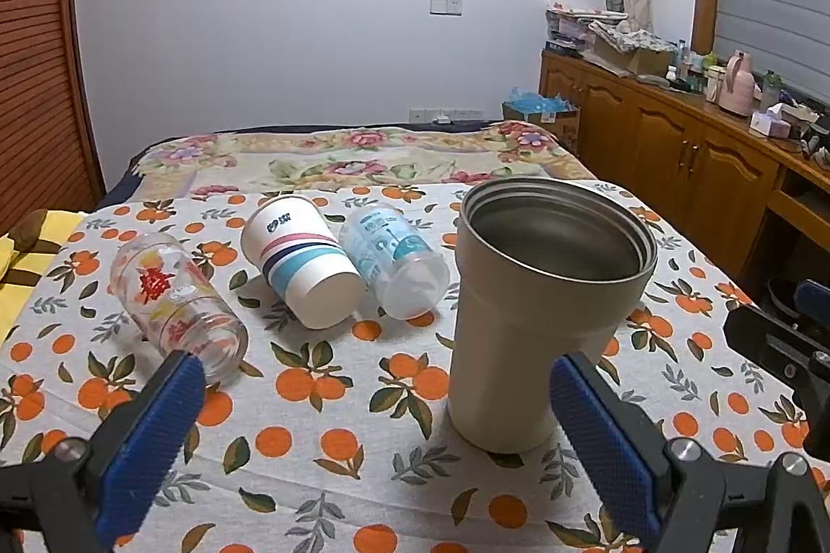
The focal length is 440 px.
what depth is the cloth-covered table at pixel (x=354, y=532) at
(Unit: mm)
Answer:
It's 182 millimeters away.
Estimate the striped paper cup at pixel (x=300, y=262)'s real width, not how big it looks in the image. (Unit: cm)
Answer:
Looks like 6 centimeters.
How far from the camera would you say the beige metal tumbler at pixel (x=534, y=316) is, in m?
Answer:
Around 0.16 meters.
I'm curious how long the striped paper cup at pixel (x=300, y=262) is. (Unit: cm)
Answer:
It measures roughly 11 centimeters.
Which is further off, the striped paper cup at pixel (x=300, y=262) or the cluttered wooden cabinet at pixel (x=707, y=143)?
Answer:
The cluttered wooden cabinet, by depth.
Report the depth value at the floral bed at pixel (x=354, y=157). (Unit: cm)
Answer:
It's 130 centimeters away.
